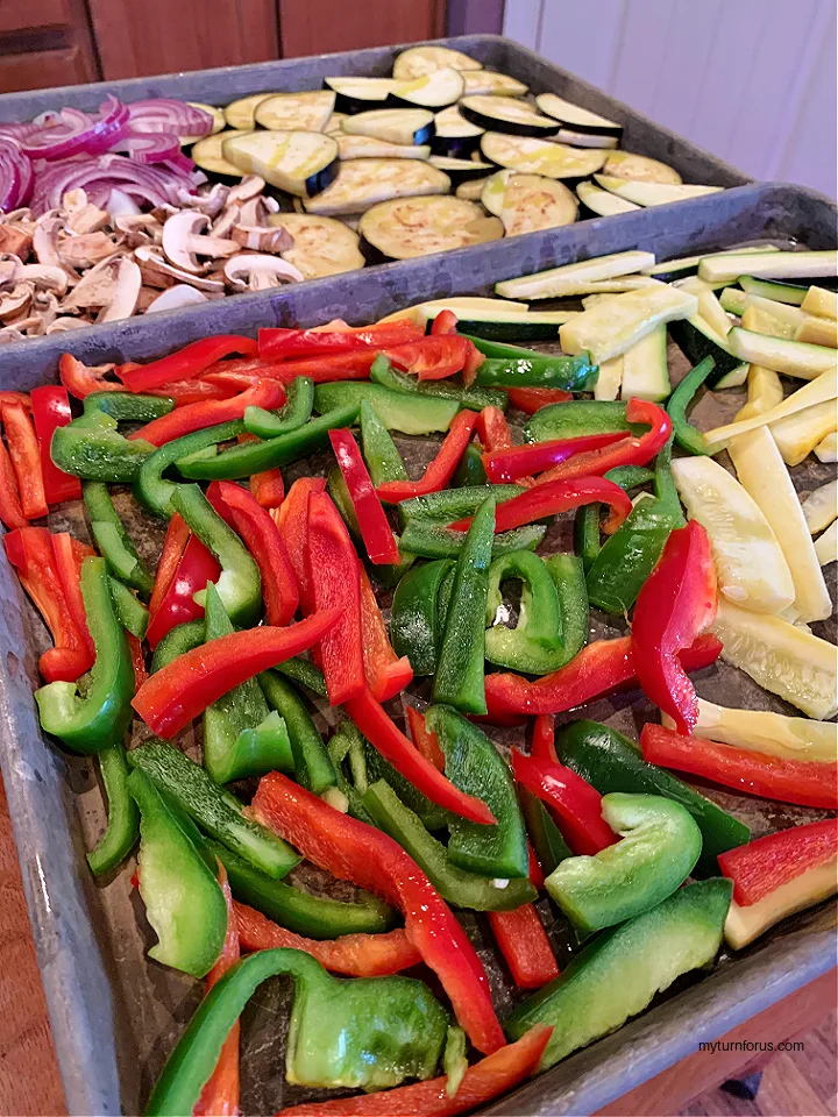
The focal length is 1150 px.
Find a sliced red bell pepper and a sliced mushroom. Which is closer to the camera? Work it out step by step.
Sliced red bell pepper: pixel (386, 883), depth ≈ 32.9 cm
Sliced mushroom: pixel (260, 272), depth ≈ 54.0 cm
Compare the depths: 32.9 < 54.0
Closer to the camera: sliced red bell pepper
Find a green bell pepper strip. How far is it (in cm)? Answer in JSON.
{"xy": [467, 620], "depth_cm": 38.1}
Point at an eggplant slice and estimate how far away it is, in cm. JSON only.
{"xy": [426, 226], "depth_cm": 58.8}
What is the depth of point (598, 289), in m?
0.549
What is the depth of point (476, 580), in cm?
39.1
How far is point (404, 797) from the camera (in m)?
0.352
